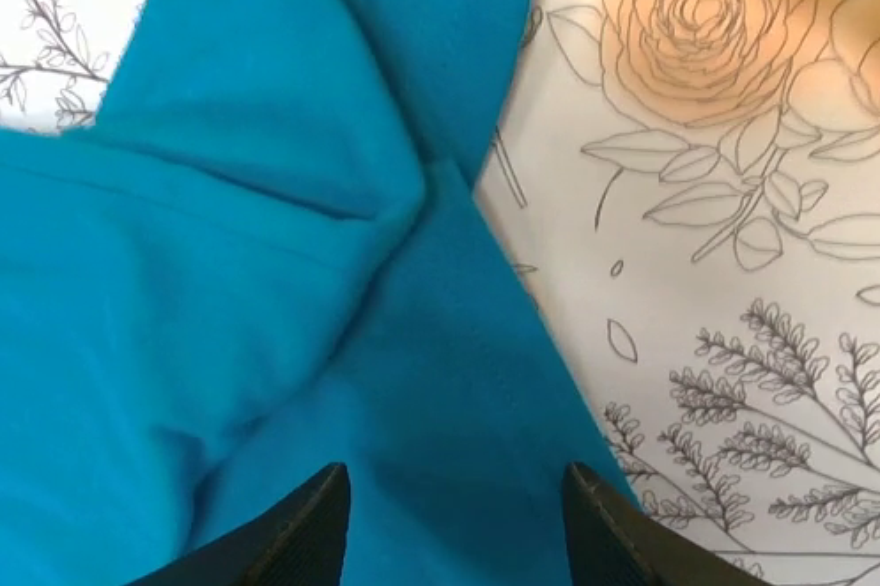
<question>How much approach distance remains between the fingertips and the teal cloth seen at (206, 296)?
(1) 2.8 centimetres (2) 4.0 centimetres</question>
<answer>1</answer>
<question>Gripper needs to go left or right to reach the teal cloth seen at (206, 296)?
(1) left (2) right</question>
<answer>1</answer>
